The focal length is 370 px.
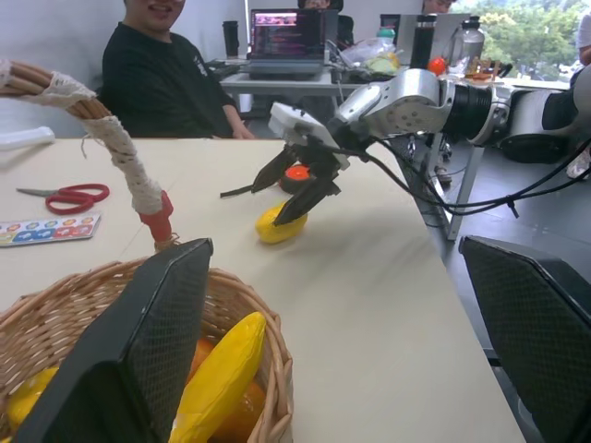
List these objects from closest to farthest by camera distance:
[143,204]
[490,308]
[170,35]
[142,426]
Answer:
[142,426]
[490,308]
[143,204]
[170,35]

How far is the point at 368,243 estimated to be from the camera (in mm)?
482

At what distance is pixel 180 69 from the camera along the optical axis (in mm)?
1070

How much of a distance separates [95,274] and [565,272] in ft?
0.877

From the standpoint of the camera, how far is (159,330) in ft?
0.215

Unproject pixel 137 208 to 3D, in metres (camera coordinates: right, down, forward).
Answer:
(-0.099, -0.009, 0.231)

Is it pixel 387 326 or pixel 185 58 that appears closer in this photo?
pixel 387 326

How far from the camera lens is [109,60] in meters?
0.989

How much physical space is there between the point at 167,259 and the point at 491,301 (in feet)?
0.247

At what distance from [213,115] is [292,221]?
2.542 feet

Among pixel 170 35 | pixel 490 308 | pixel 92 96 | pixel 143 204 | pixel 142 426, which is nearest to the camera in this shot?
pixel 142 426

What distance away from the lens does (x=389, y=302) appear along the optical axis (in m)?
0.394

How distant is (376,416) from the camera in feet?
0.945

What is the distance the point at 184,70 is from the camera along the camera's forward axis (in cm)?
108.4

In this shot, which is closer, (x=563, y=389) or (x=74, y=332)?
(x=563, y=389)

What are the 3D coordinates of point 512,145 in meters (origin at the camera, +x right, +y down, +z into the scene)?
(0.241, -0.085, 0.397)

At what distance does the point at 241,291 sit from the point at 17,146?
0.763 metres

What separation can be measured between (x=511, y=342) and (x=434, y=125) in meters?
0.380

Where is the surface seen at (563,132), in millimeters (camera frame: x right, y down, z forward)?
(270, -90, 360)

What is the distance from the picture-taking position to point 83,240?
503 millimetres

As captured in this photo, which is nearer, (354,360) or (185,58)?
(354,360)

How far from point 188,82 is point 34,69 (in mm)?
1037

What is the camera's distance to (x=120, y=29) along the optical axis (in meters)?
0.992
